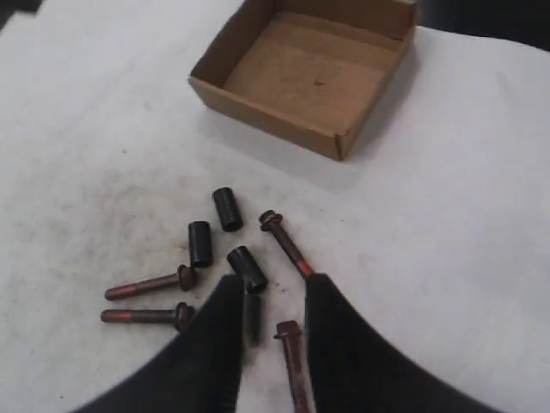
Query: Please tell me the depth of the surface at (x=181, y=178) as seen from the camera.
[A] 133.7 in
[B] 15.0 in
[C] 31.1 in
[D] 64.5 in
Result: [B]
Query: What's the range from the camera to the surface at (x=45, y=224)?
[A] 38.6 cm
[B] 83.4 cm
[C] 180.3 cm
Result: [A]
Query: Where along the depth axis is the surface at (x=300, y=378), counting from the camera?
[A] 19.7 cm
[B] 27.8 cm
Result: [B]
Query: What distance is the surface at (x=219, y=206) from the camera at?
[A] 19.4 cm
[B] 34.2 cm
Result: [B]
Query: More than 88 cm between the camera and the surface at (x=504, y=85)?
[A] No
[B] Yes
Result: [A]
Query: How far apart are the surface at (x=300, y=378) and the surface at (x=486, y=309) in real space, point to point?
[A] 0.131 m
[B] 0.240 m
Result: [A]
